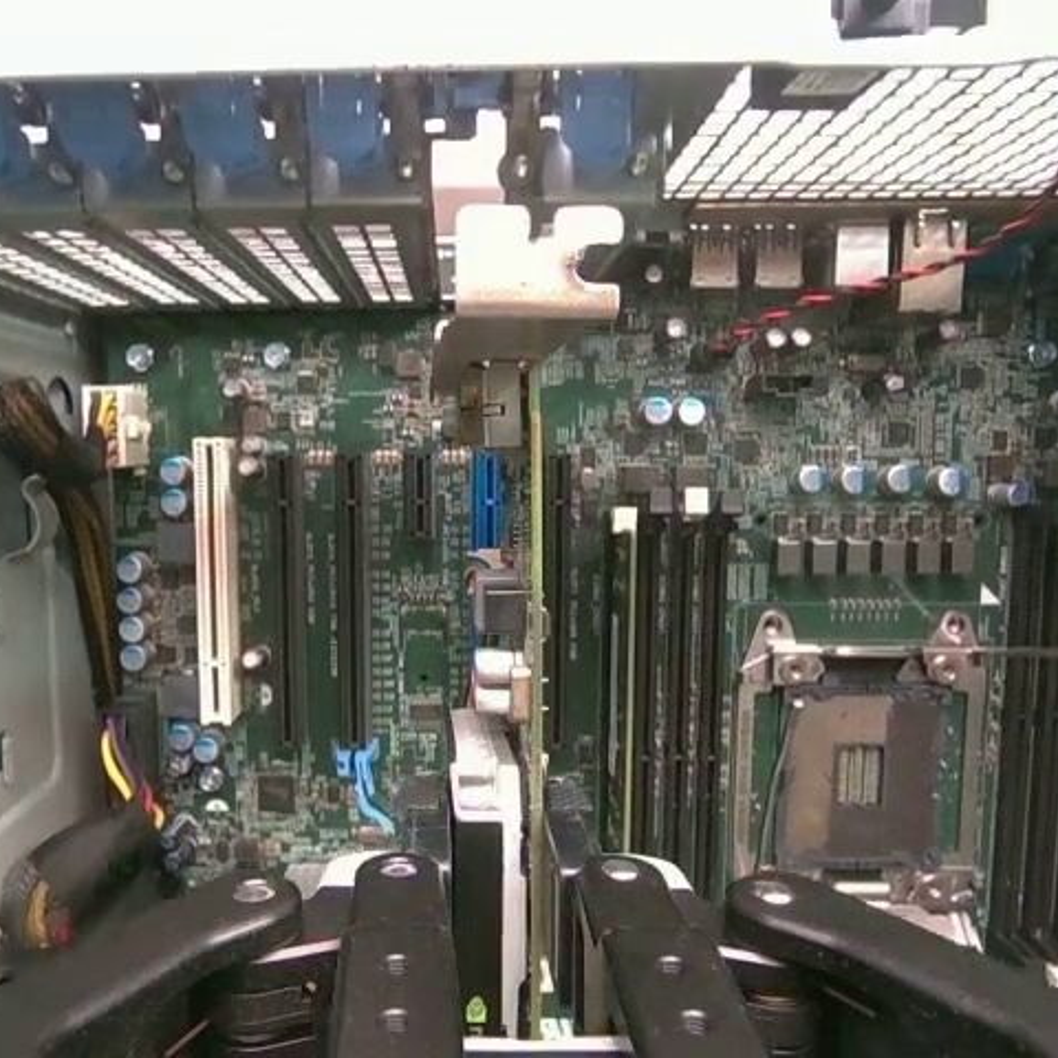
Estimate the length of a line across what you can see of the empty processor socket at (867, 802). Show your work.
True span: about 5.6 cm
Edge pixels: (867, 688), (867, 865)
Span in the image = 865 - 688 = 177 px
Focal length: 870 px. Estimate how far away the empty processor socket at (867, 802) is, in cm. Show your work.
Distance = focal length * true span / span in the image = 870 * 5.6 / 177 = 27.5 cm
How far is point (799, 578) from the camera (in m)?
0.264
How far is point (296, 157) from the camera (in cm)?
15.0
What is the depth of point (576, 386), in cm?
26.0
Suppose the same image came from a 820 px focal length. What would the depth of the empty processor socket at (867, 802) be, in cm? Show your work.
Distance = focal length * true span / span in the image = 820 * 5.6 / 177 = 25.9 cm
